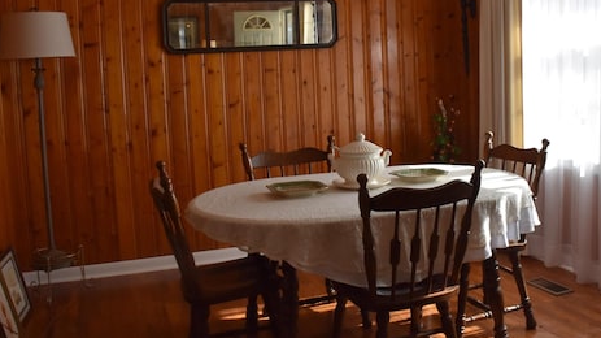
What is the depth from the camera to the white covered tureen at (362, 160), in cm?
283.4
